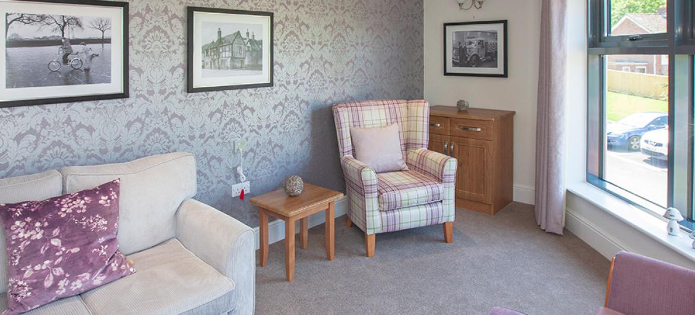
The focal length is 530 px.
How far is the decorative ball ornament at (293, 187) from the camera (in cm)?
340.2
